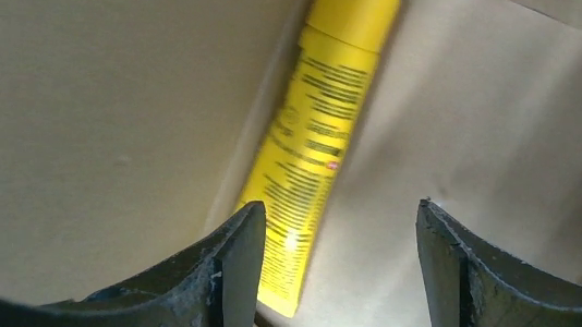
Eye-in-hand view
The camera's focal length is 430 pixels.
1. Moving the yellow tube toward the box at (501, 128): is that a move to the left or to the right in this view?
Right.
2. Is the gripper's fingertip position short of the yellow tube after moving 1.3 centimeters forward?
Yes.
